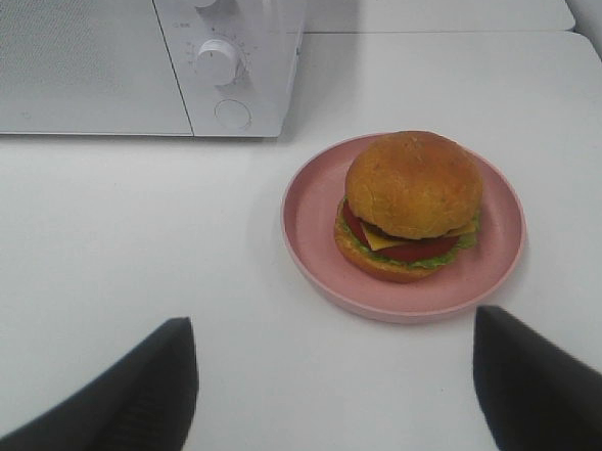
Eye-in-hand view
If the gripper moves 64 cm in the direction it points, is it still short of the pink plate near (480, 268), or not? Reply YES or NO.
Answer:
NO.
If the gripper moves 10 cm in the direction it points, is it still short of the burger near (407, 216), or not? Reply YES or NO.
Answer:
YES.
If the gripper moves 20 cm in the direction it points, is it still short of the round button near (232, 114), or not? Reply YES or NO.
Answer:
YES.
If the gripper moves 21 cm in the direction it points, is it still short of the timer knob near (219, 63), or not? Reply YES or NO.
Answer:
YES.
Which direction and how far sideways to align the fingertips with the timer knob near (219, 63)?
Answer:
Left: 0.088 m.
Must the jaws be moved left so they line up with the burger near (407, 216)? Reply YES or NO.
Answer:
NO.
